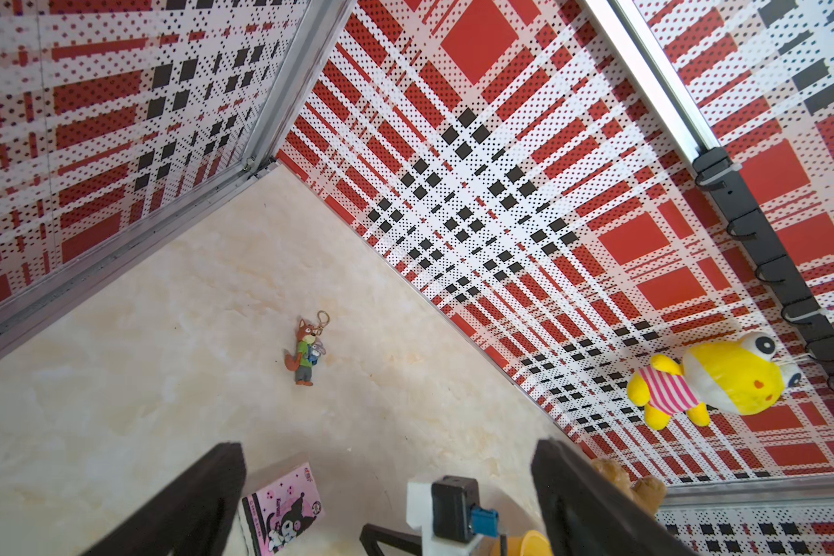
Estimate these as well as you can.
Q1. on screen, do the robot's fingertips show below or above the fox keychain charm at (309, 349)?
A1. below

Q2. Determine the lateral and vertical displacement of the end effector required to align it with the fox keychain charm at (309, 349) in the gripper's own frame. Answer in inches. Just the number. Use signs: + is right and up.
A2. -4.0, -7.1

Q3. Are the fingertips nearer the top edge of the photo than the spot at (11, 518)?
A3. yes

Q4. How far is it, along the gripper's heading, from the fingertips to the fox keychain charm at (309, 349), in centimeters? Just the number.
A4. 27.2

